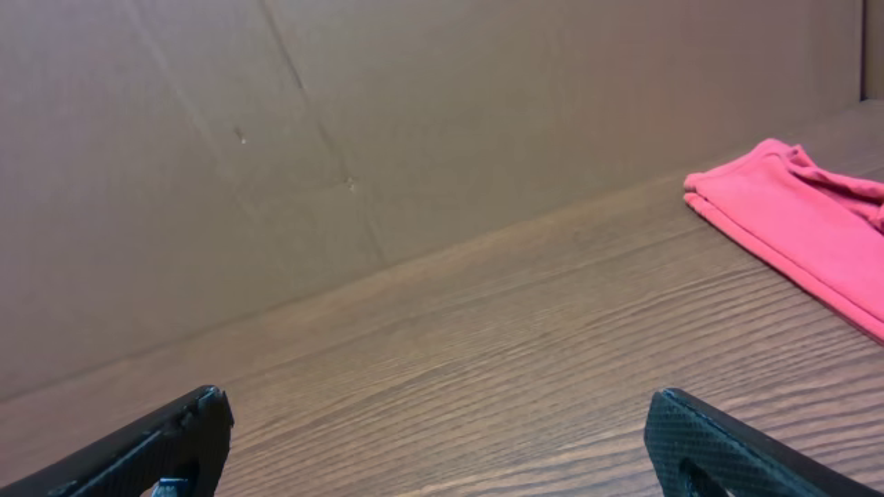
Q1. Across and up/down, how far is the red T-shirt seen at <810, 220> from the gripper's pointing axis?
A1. It's 12.3 inches to the right and 2.5 inches down.

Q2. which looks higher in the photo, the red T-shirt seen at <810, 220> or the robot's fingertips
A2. In the photo, the red T-shirt seen at <810, 220> appears higher than the robot's fingertips.

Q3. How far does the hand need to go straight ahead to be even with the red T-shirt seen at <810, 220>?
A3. About 11.1 inches, forward only.

